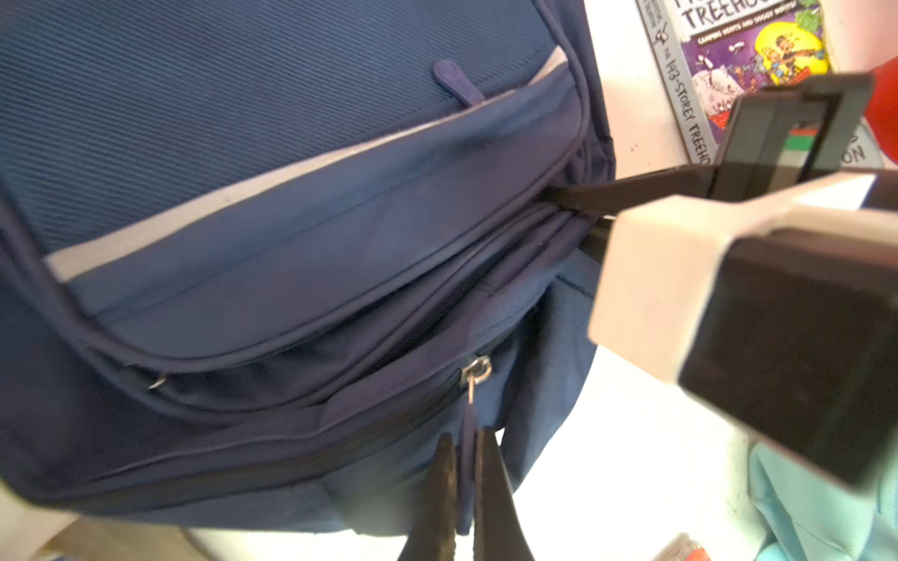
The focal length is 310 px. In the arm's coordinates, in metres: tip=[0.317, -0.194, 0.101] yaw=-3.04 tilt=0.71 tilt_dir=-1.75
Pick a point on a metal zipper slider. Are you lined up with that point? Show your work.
Metal zipper slider: at (481, 369)
Where the gripper would land if it went straight down: (450, 453)
Offset right in the picture ~ 0.020 m
Offset up in the picture ~ 0.021 m
Picture right, in the arm's axes = (cos(yaw), sin(yaw)) = (cos(-3.04), sin(-3.04)) = (-0.995, -0.101)
Picture up, in the arm's axes = (-sin(yaw), cos(yaw)) = (0.101, -0.995)
Move = offset right * picture right + offset up * picture up = 0.020 * (-0.995, -0.101) + 0.021 * (0.101, -0.995) = (-0.018, -0.023) m
Target = tip + move = (0.317, -0.194) + (-0.018, -0.023) = (0.299, -0.217) m
Distance to move = sqrt((-0.018)**2 + (-0.023)**2) = 0.029 m
Lined up (within 0.02 m)? 0.029 >= 0.02, so no
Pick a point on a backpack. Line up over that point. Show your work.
Backpack: at (285, 240)
Where the gripper would land if it went straight down: (450, 453)
Offset right in the picture ~ -0.057 m
Offset up in the picture ~ 0.065 m
Picture right, in the arm's axes = (cos(yaw), sin(yaw)) = (cos(-3.04), sin(-3.04)) = (-0.995, -0.101)
Picture up, in the arm's axes = (-sin(yaw), cos(yaw)) = (0.101, -0.995)
Move = offset right * picture right + offset up * picture up = -0.057 * (-0.995, -0.101) + 0.065 * (0.101, -0.995) = (0.063, -0.059) m
Target = tip + move = (0.317, -0.194) + (0.063, -0.059) = (0.380, -0.253) m
Distance to move = sqrt(0.063**2 + (-0.059)**2) = 0.086 m
Lined up already (within 0.02 m)? 0.086 >= 0.02, so no
